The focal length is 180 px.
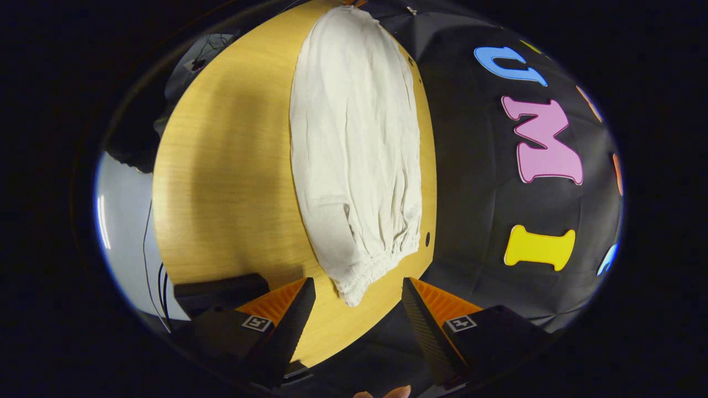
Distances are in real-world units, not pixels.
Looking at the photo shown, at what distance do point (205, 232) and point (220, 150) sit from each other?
0.063 m

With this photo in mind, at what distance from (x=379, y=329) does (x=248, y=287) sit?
0.741 m

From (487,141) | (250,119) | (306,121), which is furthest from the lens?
(487,141)

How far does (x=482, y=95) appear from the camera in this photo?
0.482 m

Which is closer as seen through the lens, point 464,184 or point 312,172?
point 312,172

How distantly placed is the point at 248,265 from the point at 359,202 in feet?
0.469

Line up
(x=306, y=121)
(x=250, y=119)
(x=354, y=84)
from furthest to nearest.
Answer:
(x=354, y=84)
(x=306, y=121)
(x=250, y=119)

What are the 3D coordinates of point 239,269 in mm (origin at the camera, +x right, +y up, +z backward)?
(-84, -55, -101)

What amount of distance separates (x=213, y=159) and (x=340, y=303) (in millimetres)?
222

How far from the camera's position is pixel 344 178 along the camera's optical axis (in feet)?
0.622

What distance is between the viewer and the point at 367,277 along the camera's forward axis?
221 mm

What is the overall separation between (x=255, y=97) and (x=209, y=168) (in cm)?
7.5

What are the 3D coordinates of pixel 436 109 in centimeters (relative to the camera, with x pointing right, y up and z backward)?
(39.8, 52.5, -69.1)

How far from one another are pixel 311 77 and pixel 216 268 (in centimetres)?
21.1

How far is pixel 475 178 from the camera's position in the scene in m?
0.632

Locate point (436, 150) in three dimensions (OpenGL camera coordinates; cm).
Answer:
(39.0, 28.8, -75.8)

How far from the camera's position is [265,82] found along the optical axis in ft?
0.341

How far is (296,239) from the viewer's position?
5.78 inches

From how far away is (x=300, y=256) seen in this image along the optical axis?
14.9 centimetres

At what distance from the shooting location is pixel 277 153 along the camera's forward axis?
0.129 meters

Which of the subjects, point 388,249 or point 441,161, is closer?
point 388,249

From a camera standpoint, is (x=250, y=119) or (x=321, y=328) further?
(x=321, y=328)

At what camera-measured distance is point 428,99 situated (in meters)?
0.700
